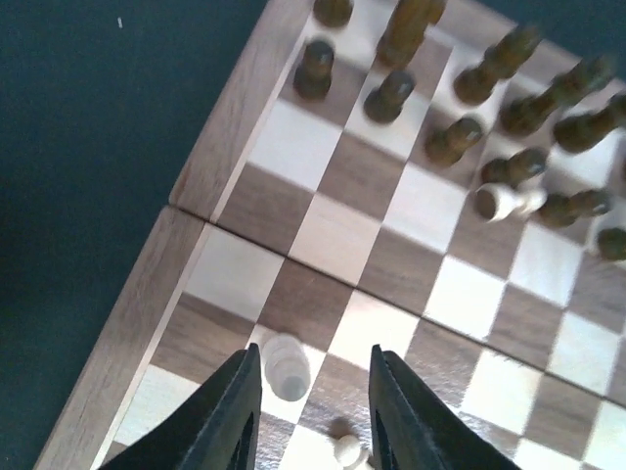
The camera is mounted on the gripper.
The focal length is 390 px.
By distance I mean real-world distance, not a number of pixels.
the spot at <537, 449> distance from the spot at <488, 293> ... 6.9 cm
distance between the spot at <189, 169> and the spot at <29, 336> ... 10.0 cm
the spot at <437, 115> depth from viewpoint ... 16.9 cm
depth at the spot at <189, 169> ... 15.1 cm
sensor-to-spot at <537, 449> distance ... 16.1 cm
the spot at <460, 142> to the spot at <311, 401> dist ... 11.6 cm
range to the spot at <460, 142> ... 14.6 cm
